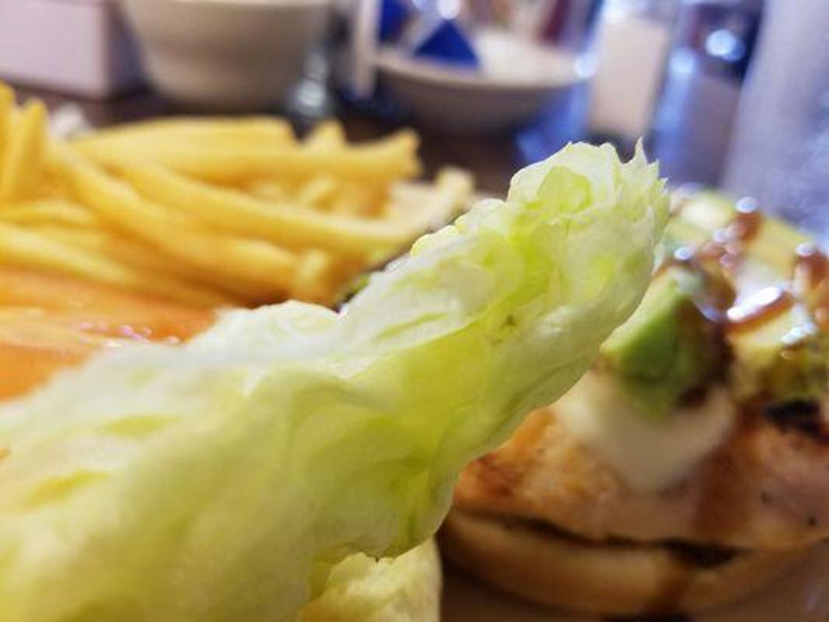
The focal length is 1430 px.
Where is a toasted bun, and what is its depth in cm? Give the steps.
Position in the image: (601, 568)
Endpoints: (442, 549), (784, 568)
Size in the image = sqrt((784 - 442)^2 + (568 - 549)^2) = 343 px
Real size ≈ 8.6 cm
Distance from the camera = focal length * real size / size in the image = 1430 * 8.6 / 343 = 35.9 cm
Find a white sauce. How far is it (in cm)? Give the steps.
Position in the image: (644, 436)
Endpoints: (559, 417), (717, 445)
Size in the image = sqrt((717 - 559)^2 + (445 - 417)^2) = 160 px
Real size ≈ 3.9 cm
Distance from the camera = focal length * real size / size in the image = 1430 * 3.9 / 160 = 34.9 cm
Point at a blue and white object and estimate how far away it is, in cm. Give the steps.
Position in the image: (442, 42)
Endpoints: (409, 30), (479, 59)
Size in the image = sqrt((479 - 409)^2 + (59 - 30)^2) = 76 px
Real size ≈ 3.8 cm
Distance from the camera = focal length * real size / size in the image = 1430 * 3.8 / 76 = 71.5 cm
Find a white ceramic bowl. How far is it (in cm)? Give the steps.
Position in the image: (479, 90)
Endpoints: (391, 92), (585, 78)
Size in the image = sqrt((585 - 391)^2 + (92 - 78)^2) = 195 px
Real size ≈ 9.4 cm
Distance from the camera = focal length * real size / size in the image = 1430 * 9.4 / 195 = 68.9 cm
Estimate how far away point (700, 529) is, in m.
0.351
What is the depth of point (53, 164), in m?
0.465
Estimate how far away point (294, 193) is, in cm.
49.3
